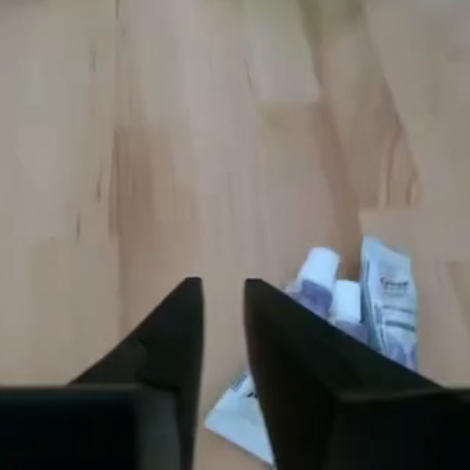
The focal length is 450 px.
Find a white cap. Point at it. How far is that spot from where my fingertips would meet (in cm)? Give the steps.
Where the fingertips would meet: at (226, 302), depth: about 11.0 cm
White cap: at (317, 270), depth: about 21.9 cm
Forward = object depth - fingertip depth = 21.9 - 11.0 = 10.9 cm
Right of the fingertips: about 5.5 cm
Down from the fingertips: about 0.4 cm
Distance = sqrt(forward^2 + right^2 + down^2) = sqrt(10.9^2 + 5.5^2 + 0.4^2) = 12.2 cm
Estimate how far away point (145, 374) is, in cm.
6.2
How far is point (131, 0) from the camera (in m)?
0.315
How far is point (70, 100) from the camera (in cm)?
27.4
